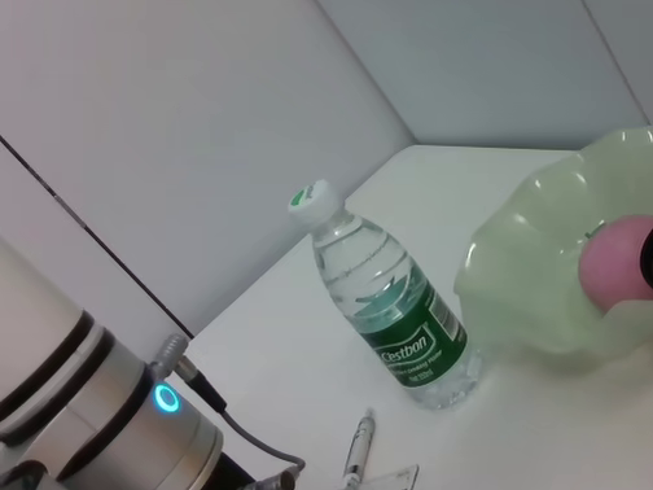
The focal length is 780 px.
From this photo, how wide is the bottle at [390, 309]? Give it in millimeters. Somewhere near 59 millimeters.
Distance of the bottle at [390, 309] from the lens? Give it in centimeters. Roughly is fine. Somewhere near 50 centimeters.
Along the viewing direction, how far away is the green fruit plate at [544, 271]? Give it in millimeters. About 579 millimeters.
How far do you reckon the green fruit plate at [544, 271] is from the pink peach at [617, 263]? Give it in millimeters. Just about 108 millimeters.
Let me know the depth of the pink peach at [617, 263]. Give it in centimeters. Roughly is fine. About 48 centimeters.
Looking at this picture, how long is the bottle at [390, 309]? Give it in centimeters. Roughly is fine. I make the bottle at [390, 309] about 18 centimeters.
